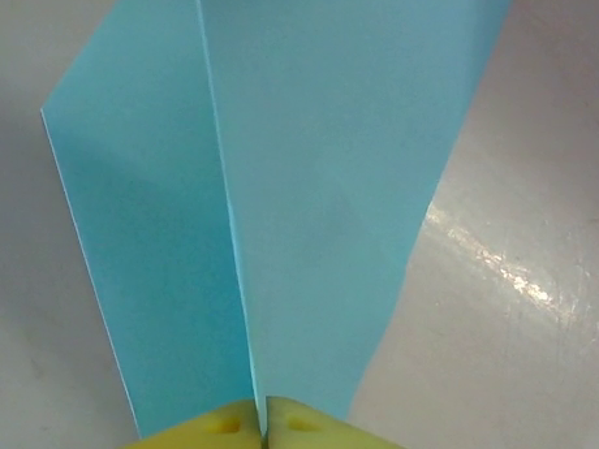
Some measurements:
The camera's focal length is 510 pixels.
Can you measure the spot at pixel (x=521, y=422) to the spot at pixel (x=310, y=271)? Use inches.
Approx. 2.5 inches.
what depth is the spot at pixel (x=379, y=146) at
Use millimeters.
Approx. 137 millimeters.
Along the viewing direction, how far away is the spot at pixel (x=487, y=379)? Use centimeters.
Approx. 12.7 centimeters.
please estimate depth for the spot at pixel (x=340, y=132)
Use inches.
Approx. 5.3 inches.
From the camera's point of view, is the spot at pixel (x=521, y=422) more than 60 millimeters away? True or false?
True.
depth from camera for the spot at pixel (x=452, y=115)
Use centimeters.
Approx. 14.5 centimeters.
